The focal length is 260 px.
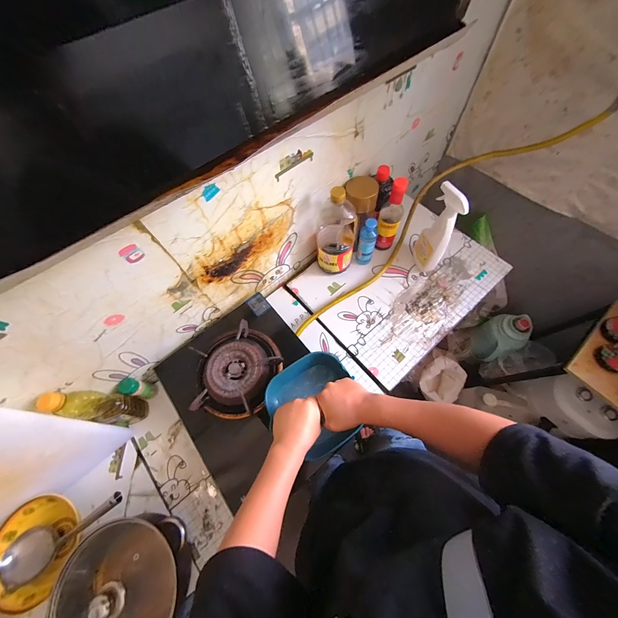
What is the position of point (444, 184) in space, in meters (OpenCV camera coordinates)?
(0.316, -0.291, 0.614)

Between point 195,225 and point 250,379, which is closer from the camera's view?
point 195,225

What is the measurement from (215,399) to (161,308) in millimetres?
239

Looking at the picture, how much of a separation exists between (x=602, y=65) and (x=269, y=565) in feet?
3.674

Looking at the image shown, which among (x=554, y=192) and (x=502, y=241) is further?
(x=502, y=241)

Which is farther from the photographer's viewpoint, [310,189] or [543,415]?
[543,415]

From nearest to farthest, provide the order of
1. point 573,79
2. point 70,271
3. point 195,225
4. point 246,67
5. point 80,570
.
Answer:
point 246,67
point 70,271
point 195,225
point 80,570
point 573,79

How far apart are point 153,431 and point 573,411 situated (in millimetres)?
1373

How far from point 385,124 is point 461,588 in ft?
2.655

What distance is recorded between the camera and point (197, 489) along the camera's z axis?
62.8cm

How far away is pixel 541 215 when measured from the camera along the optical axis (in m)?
0.848

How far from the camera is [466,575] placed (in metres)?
0.207

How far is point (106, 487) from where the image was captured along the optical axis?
650mm

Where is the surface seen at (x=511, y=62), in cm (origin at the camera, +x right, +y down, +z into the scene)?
(52.5, -63.7, 67.9)

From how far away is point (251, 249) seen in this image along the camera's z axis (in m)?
0.632

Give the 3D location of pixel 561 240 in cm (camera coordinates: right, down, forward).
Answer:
(81.9, -22.3, 85.2)

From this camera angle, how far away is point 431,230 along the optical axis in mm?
712

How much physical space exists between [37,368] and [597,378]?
131.8cm

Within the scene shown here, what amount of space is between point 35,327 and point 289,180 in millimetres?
516

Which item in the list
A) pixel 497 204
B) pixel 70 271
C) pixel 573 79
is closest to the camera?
pixel 70 271

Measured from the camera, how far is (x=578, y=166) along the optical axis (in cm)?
71.5

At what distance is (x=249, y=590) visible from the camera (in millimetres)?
267

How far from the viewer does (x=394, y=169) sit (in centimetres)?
82.5
